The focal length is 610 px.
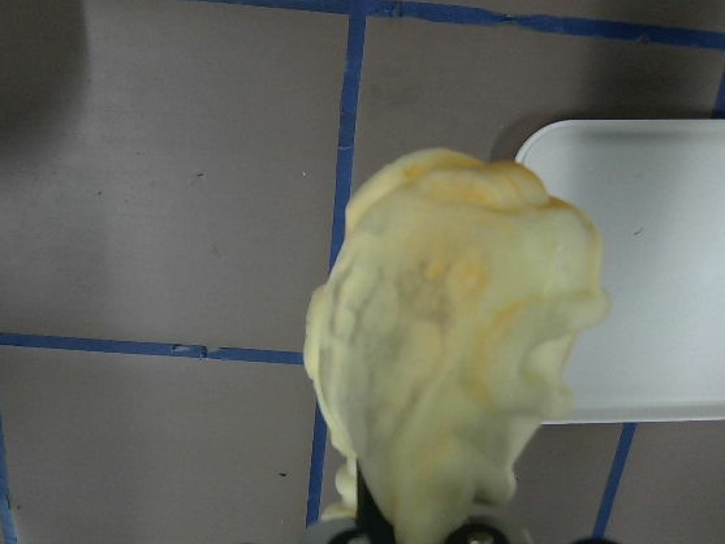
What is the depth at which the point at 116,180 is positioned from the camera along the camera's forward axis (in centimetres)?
38.9

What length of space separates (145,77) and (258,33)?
7.5 centimetres

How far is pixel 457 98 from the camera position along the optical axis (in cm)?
38.0

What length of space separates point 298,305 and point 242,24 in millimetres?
184

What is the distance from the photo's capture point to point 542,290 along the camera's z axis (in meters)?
0.135

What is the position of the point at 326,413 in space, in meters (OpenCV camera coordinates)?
(-0.009, 0.035, 0.148)

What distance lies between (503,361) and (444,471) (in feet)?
0.087

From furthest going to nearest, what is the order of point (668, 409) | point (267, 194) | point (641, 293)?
point (668, 409)
point (641, 293)
point (267, 194)

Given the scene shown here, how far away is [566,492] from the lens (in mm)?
487

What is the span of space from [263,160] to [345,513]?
11.06 inches

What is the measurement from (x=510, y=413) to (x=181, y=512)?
0.424 m

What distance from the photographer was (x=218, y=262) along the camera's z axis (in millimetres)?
411

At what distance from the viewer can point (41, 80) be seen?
0.366 m

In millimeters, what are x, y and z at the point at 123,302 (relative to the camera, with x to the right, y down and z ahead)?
(-166, 21, 419)

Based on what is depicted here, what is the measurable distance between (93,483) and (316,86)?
347mm

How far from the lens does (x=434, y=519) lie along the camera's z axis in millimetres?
123

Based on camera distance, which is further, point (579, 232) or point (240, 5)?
point (240, 5)

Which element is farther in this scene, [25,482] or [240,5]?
[25,482]

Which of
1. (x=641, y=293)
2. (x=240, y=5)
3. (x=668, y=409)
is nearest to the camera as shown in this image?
(x=240, y=5)

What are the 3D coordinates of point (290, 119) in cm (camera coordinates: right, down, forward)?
(-4.5, -9.6, 38.1)

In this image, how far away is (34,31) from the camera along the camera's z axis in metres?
0.356

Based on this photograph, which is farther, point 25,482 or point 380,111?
point 25,482

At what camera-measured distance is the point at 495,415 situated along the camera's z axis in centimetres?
13.0
